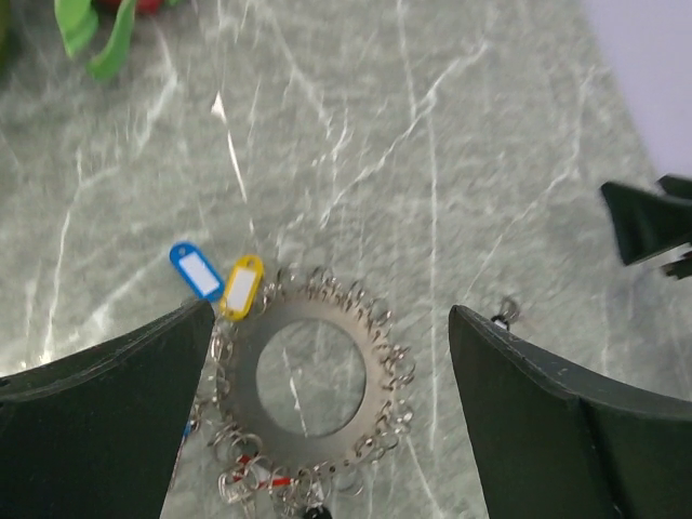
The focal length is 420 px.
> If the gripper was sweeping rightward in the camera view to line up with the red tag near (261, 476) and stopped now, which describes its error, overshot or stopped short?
Overshot.
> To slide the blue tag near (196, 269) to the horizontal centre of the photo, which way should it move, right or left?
Right.
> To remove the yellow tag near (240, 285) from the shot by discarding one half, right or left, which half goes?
Left.
